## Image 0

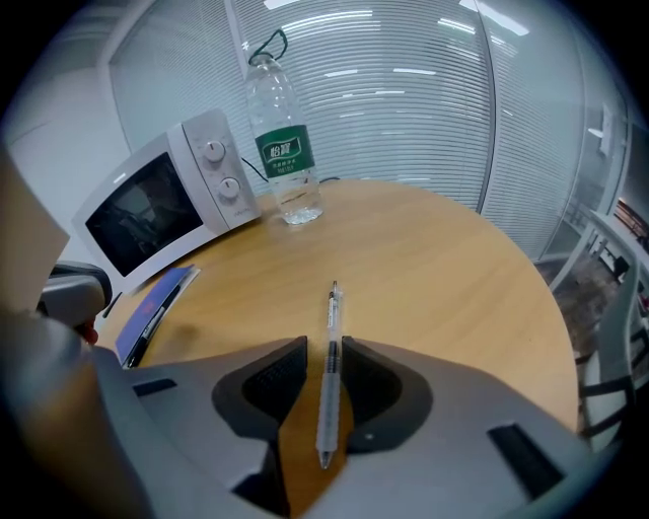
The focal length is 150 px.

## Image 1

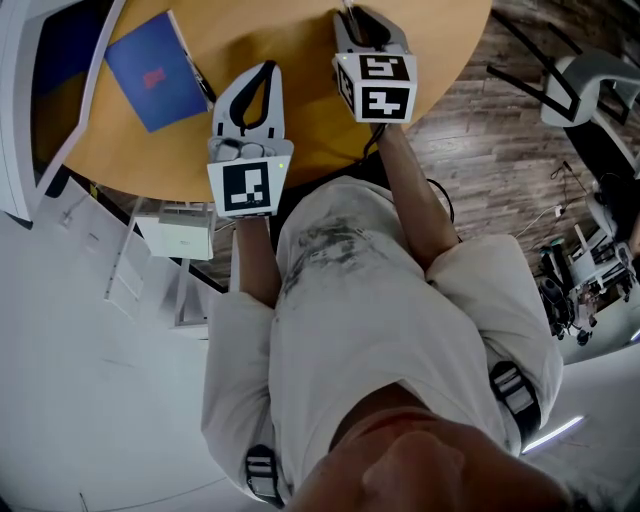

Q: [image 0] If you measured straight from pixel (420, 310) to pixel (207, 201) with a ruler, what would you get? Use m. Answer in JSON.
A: {"answer_m": 0.37}
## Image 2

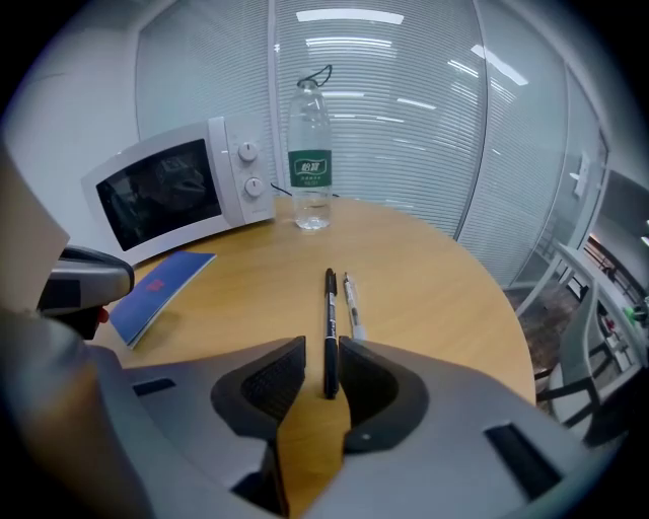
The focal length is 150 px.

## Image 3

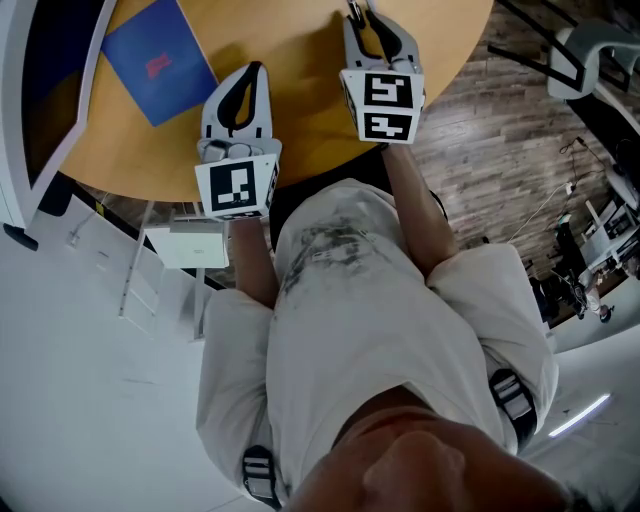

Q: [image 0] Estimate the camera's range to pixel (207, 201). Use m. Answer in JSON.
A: {"answer_m": 0.24}
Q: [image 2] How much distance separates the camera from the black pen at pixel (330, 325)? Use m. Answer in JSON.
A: {"answer_m": 0.14}
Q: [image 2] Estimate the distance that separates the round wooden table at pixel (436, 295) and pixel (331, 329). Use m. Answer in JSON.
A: {"answer_m": 0.15}
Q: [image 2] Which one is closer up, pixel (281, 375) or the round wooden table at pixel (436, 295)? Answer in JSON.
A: {"answer": "pixel (281, 375)"}
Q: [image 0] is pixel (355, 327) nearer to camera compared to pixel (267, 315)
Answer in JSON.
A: {"answer": true}
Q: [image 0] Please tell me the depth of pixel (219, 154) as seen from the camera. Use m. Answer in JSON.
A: {"answer_m": 0.21}
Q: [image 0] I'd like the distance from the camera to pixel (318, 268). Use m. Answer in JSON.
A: {"answer_m": 0.18}
